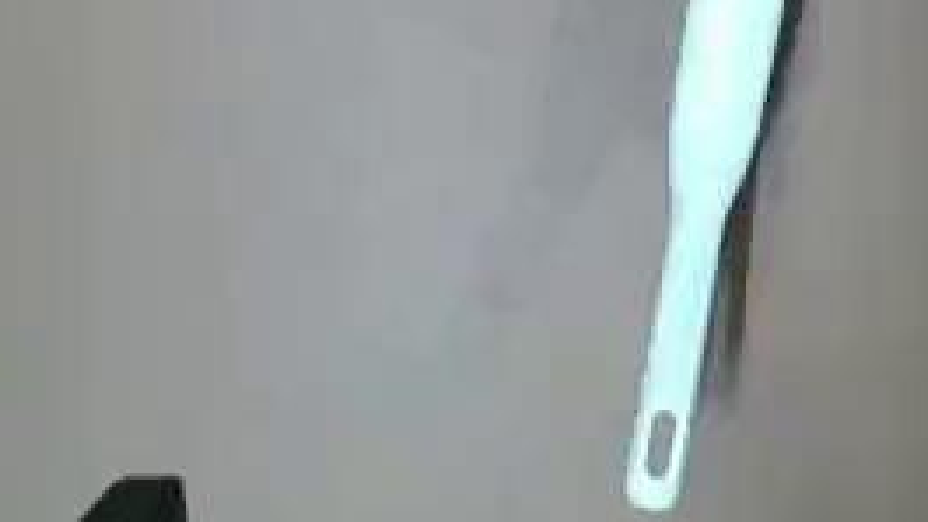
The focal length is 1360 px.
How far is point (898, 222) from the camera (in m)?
0.63
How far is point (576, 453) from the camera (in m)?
0.66
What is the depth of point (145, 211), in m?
0.65
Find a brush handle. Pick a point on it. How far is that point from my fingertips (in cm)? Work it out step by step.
Where the fingertips would meet: at (596, 506), depth ~ 15.6 cm
Brush handle: at (698, 236), depth ~ 58.3 cm
Forward = object depth - fingertip depth = 58.3 - 15.6 = 42.7 cm
Right of the fingertips ~ 2.1 cm
Down from the fingertips ~ 2.3 cm
Straight-line distance = sqrt(forward**2 + right**2 + down**2) = sqrt(42.7**2 + 2.1**2 + 2.3**2) = 42.8 cm
